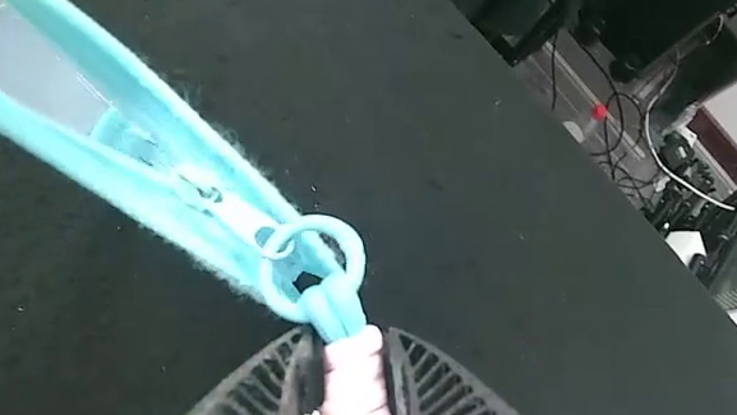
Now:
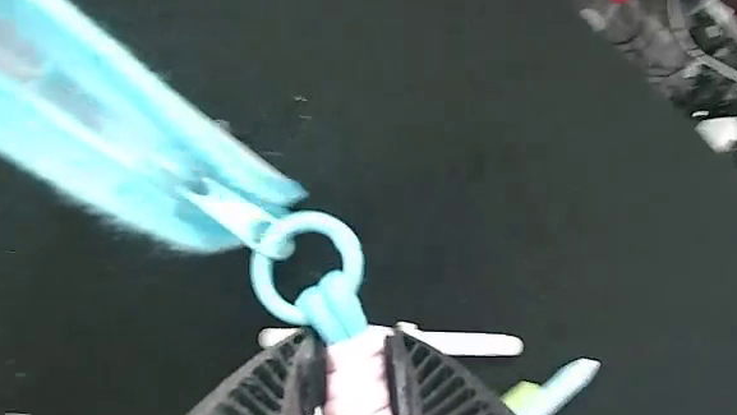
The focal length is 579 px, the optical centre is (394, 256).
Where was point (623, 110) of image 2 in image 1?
[605, 224]
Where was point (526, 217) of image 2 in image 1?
[513, 314]
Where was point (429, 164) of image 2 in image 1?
[428, 256]
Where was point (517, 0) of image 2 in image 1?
[517, 118]
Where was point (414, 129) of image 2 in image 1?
[417, 223]
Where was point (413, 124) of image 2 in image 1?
[416, 218]
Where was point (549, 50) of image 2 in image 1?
[542, 164]
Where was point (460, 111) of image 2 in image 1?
[460, 211]
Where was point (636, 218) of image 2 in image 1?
[613, 325]
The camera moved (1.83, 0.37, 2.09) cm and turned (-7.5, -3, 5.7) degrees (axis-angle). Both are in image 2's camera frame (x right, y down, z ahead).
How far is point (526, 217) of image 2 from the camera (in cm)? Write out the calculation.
In image 1: (513, 314)
Lens distortion: small
Corrected for the turn = (513, 314) rotated by (7.5, 3, -5.7) degrees = (546, 225)
Shift in x = 546 - 526 = 20 px
Pixels from centre = 546 - 394 = 152 px
Depth = (focal length * move right - pixels from centre * move ahead) / shift = (579 * 1.83 - 152 * 2.09) / 20 = (1059.57 - 317.68) / 20 = 741.89 / 20 = 37.1 cm
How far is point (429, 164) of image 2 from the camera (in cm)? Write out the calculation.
In image 1: (428, 256)
Lens distortion: small
Corrected for the turn = (428, 256) rotated by (7.5, 3, -5.7) degrees = (455, 175)
Shift in x = 455 - 429 = 26 px
Pixels from centre = 455 - 394 = 61 px
Depth = (focal length * move right - pixels from centre * move ahead) / shift = (579 * 1.83 - 61 * 2.09) / 26 = (1059.57 - 127.49) / 26 = 932.08 / 26 = 35.8 cm
